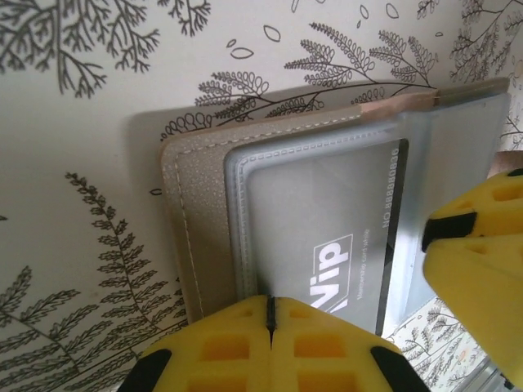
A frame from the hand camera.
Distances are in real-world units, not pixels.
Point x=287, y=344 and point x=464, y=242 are 7 cm apart.
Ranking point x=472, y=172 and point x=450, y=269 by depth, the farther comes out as point x=472, y=172.
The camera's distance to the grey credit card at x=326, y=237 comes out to 10 cm.
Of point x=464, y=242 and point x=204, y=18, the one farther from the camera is point x=464, y=242.
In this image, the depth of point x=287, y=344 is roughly 6 cm.
